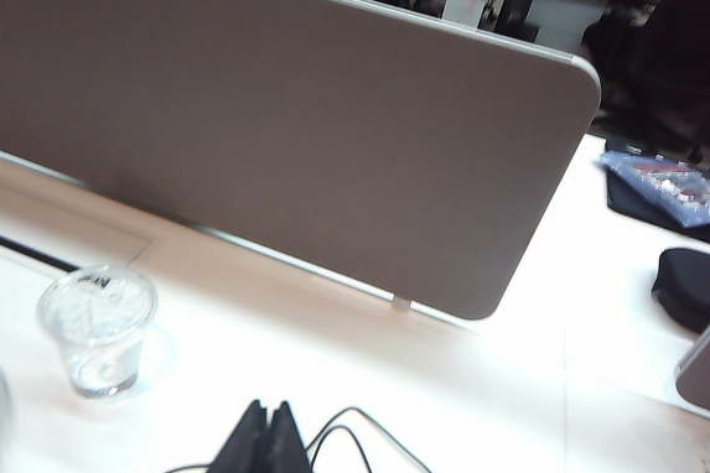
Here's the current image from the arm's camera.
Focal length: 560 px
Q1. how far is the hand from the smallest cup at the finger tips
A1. About 41.4 centimeters.

